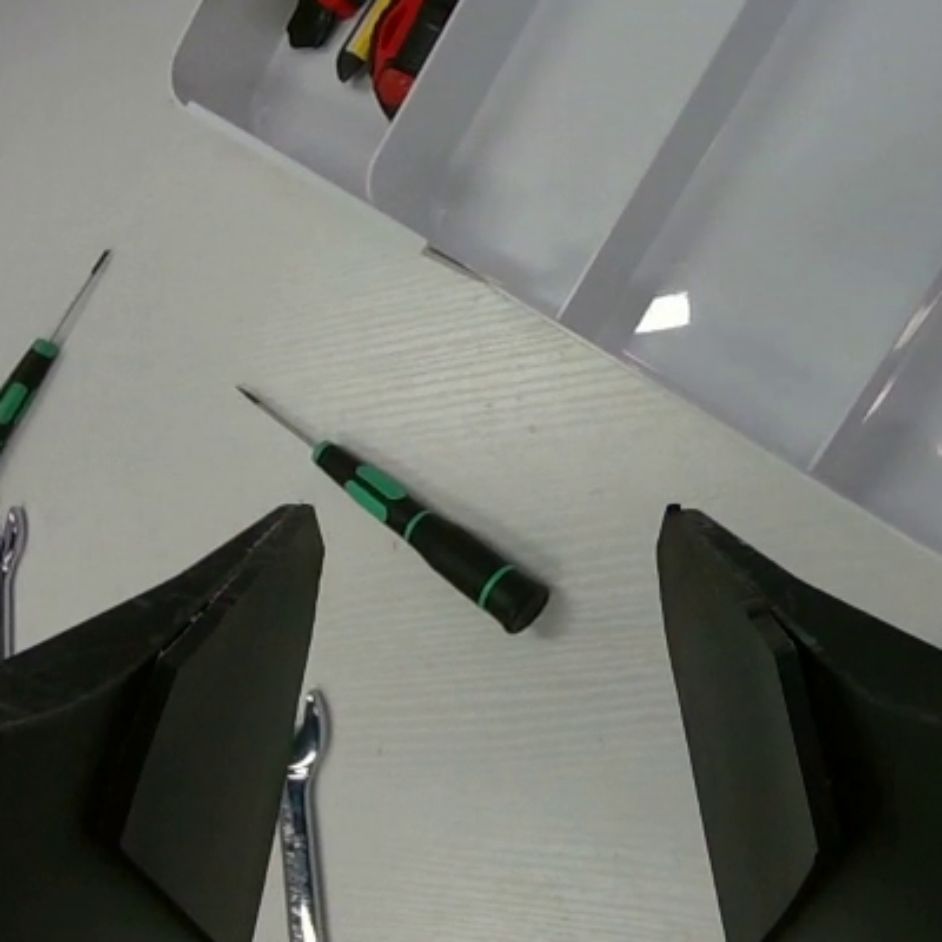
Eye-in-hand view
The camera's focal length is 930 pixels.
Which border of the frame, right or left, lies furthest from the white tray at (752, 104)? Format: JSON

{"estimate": "left"}

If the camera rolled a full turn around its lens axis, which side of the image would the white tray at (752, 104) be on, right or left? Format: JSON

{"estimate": "right"}

